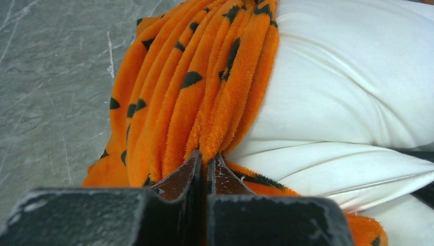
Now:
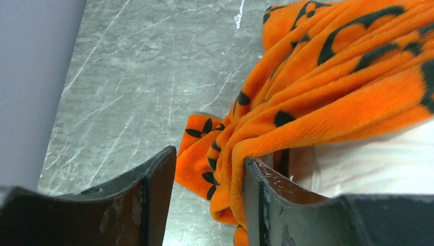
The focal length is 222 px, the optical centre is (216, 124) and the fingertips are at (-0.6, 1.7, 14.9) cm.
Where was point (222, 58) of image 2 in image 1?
[106, 107]
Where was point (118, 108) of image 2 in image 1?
[8, 188]
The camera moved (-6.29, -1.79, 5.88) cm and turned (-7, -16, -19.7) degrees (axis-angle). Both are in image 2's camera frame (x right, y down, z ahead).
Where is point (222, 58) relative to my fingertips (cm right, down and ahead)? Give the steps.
Match in image 1: (106, 107)
Lens distortion: small
With the camera's turn undone = (106, 107) rotated by (7, 16, 19.7) degrees = (188, 58)
Disparity in x = 188 − 222 = -34 px
Pixels from centre = 188 − 216 = -28 px
Depth = (focal length × move right − pixels from centre × move ahead) / disparity = (222 × (-6.29) − (-28) × 5.88) / (-34) = (-1396.38 − (-164.64)) / (-34) = -1231.74 / (-34) = 36.2 cm
Right of the camera = (x − centre x) × depth / focal length = (222 − 216) × 36.2 / 222 = 1.0 cm
Down from the camera = (y − centre y) × depth / focal length = (58 − 124) × 36.2 / 222 = -10.8 cm
From the fingertips = (right, down, depth) − fingertips = (1.0, -10.8, 36.2) − (-0.6, 1.7, 14.9) = (1.6, -12.5, 21.3) cm
Between the fingers? no
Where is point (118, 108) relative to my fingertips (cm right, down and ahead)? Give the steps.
Match in image 1: (8, 188)
Lens distortion: small, but the point shifts too little to triangulate reliably
Depth by eye ≈ 35.5 cm
Right of the camera = (x − centre x) × depth / focal length = (118 − 216) × 35.5 / 222 = -15.7 cm
Down from the camera = (y − centre y) × depth / focal length = (108 − 124) × 35.5 / 222 = -2.6 cm
From the fingertips = (right, down, depth) − fingertips = (-15.7, -2.6, 35.5) − (-0.6, 1.7, 14.9) = (-15.1, -4.3, 20.6) cm
Between the fingers? no
